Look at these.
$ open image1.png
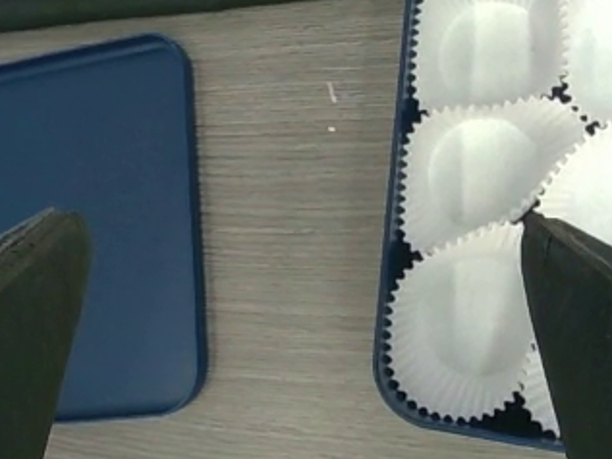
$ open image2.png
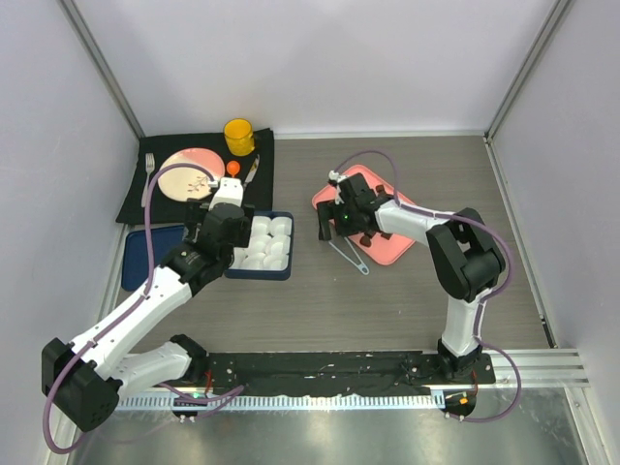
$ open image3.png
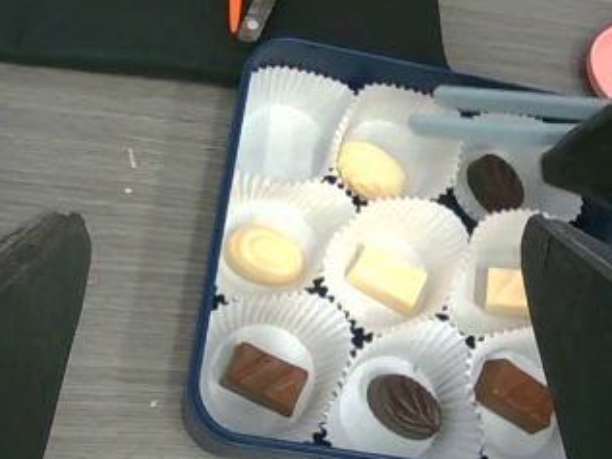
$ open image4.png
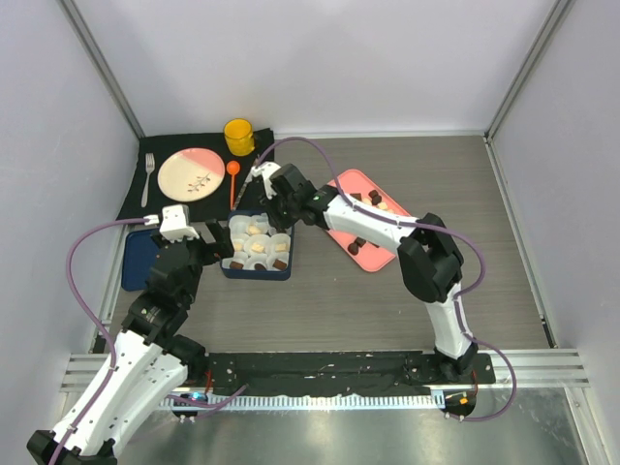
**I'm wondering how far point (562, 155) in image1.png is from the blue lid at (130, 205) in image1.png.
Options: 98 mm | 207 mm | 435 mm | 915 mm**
207 mm

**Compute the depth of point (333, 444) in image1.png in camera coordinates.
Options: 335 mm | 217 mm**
335 mm

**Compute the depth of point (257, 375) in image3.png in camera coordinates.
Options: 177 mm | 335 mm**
335 mm

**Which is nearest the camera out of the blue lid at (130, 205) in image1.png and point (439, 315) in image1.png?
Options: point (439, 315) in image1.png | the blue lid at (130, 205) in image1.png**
point (439, 315) in image1.png

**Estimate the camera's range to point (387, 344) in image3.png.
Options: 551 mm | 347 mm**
347 mm

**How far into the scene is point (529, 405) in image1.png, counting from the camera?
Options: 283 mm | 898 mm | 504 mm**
283 mm

